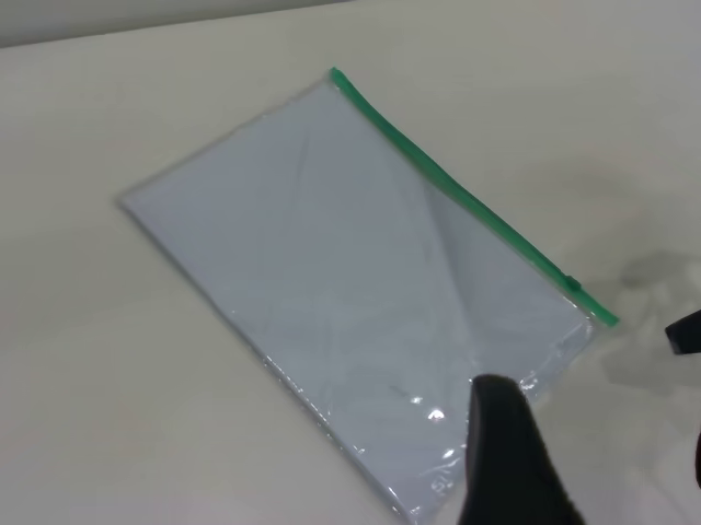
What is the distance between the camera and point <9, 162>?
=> Around 48.2 cm
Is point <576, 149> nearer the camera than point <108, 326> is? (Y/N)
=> N
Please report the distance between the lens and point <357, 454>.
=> Around 46.0 cm
